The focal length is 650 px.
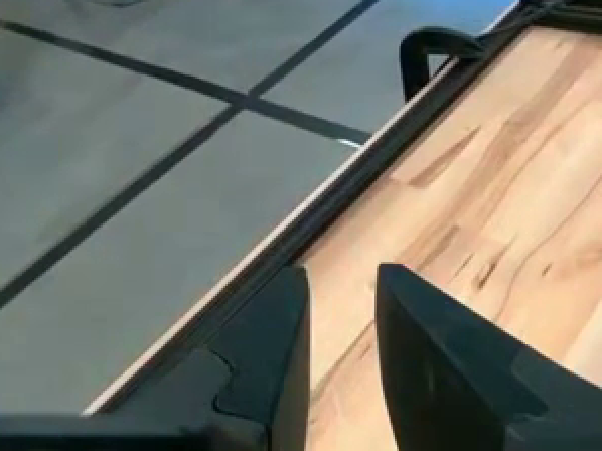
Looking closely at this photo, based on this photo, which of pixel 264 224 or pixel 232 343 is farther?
pixel 264 224

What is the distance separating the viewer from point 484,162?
61.4cm

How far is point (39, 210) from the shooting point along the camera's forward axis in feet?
7.471

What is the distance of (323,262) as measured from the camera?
571 millimetres

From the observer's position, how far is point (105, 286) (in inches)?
75.13

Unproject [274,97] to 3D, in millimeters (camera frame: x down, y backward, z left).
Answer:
(-482, -2426, 100)

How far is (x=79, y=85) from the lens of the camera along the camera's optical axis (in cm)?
289.7

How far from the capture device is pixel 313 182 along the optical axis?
2016 millimetres

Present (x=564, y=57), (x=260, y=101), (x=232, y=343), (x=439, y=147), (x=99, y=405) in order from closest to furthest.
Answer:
(x=232, y=343)
(x=99, y=405)
(x=439, y=147)
(x=564, y=57)
(x=260, y=101)

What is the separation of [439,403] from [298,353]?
0.017 m

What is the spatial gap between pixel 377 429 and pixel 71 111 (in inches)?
101.89

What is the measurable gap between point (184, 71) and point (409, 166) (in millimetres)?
2283

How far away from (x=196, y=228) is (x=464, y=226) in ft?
4.944

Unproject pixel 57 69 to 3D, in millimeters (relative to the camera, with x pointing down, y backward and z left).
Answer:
(-753, -3074, 1177)

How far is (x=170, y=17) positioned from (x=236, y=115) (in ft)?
3.682

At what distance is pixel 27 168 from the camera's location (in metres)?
2.498

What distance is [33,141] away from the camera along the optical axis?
8.639 ft

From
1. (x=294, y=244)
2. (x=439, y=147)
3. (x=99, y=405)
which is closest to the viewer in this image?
(x=99, y=405)

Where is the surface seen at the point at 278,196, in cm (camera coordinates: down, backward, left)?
(-9.2, -201.3, 7.0)

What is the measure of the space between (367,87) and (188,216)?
803mm

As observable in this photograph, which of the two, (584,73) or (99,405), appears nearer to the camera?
(99,405)

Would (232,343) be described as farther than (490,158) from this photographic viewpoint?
No

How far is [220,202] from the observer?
206.4cm
